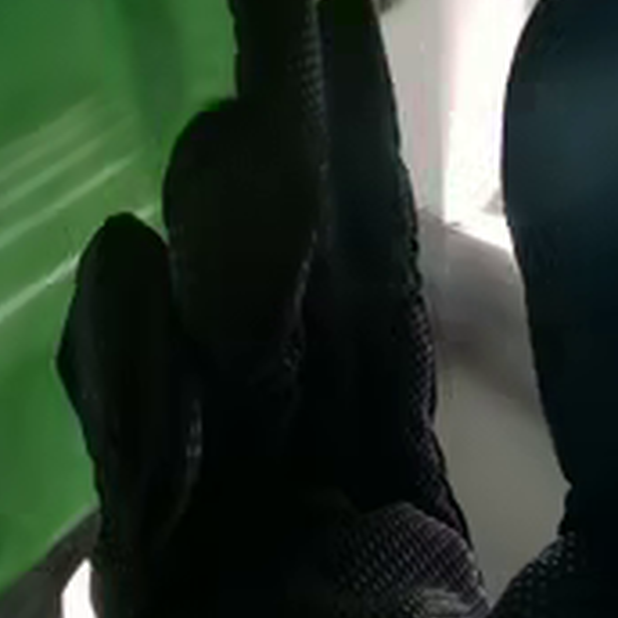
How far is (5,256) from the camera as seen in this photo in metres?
1.005

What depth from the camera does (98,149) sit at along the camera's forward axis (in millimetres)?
1095

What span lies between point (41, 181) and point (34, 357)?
27.7cm

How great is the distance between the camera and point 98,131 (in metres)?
1.088

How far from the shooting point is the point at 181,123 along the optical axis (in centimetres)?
121.0

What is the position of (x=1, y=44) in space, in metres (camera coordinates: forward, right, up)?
(0.930, -0.759, 0.367)

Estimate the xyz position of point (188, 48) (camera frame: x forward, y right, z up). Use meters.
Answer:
(1.180, -0.362, 0.441)

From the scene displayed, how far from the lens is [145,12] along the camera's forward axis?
1.102 m

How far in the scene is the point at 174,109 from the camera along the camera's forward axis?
118.9 centimetres

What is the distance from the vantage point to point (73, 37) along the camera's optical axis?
101.6cm

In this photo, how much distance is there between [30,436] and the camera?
1105 mm

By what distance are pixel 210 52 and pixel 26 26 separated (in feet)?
1.595

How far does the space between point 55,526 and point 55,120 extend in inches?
27.15

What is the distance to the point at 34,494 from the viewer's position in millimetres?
1144

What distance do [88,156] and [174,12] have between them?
0.339m

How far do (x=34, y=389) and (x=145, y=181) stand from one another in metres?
0.454

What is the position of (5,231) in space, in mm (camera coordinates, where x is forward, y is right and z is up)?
(995, -793, 113)

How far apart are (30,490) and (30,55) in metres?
0.691
